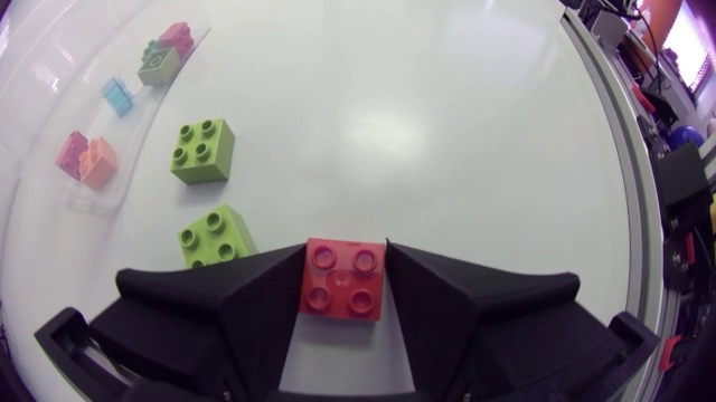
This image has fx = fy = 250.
Which is at a greater distance from the camera, the red duplo brick at <344, 284> or pixel <506, 283>?
The red duplo brick at <344, 284>
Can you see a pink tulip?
No
How far away does pixel <308, 307> sit from the point where this was shot in metres?
0.090 m
